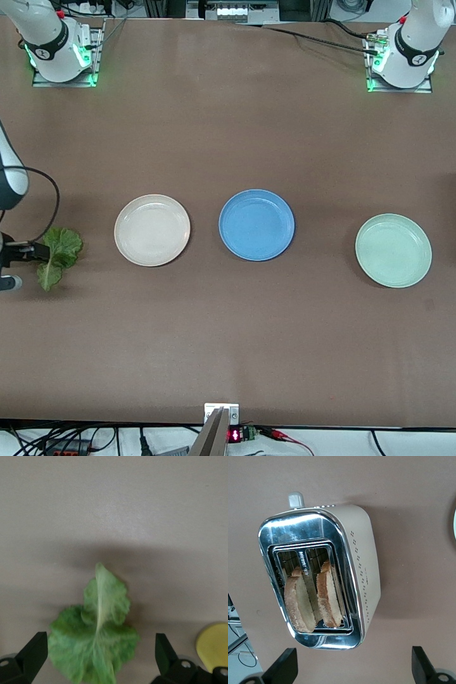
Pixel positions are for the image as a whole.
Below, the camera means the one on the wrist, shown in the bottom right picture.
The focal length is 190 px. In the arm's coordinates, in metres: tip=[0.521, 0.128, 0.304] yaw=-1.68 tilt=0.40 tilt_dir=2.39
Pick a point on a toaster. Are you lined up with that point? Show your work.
Toaster: pixel (357, 561)
Going straight down, the gripper lands at: (396, 552)
Error right in the picture ≈ -0.047 m
Error up in the picture ≈ 0.026 m, ignoring height (the point only appears below the landing spot because of the viewpoint)
Picture right, in the arm's axes = (cos(yaw), sin(yaw)) = (cos(-1.68), sin(-1.68)) = (-0.109, -0.994)
Picture up, in the arm's axes = (-sin(yaw), cos(yaw)) = (0.994, -0.109)
Move = error right × picture right + error up × picture up = -0.047 × (-0.109, -0.994) + 0.026 × (0.994, -0.109) = (0.031, 0.044) m
Goal = tip + move = (0.521, 0.128) + (0.031, 0.044) = (0.552, 0.172) m
Length of the move = √(0.031² + 0.044²) = 0.054 m
Lined up (within 0.02 m)? 0.054 ≥ 0.02, so no
